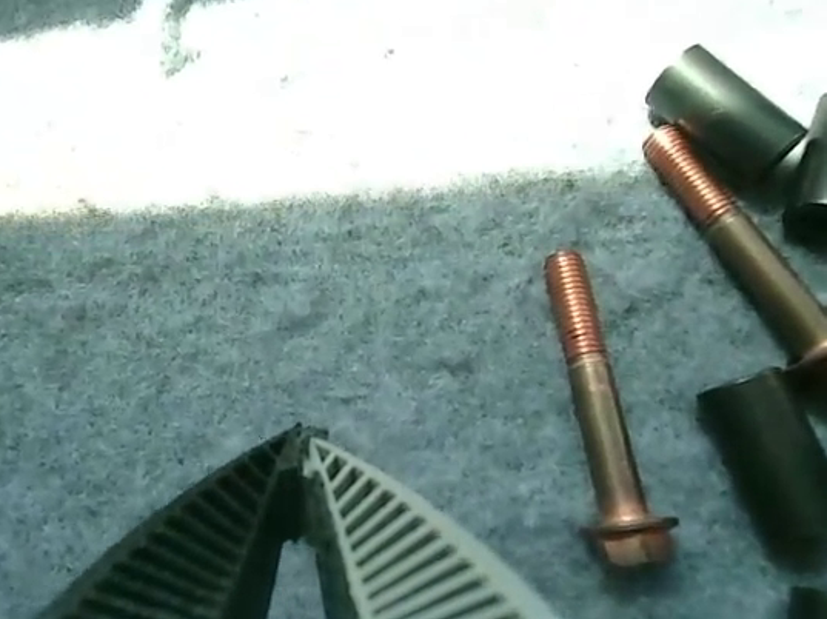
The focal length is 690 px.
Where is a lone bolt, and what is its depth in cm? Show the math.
Location: (604, 410)
Edge pixels: (547, 286), (645, 564)
Size in pixels = sqrt((645 - 547)^2 + (564 - 286)^2) = 295 px
Real size: about 6.6 cm
Distance from the camera = focal length * real size / size in pixels = 690 * 6.6 / 295 = 15.4 cm
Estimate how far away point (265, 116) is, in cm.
20.1
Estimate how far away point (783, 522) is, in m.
0.14
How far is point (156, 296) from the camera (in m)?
0.19
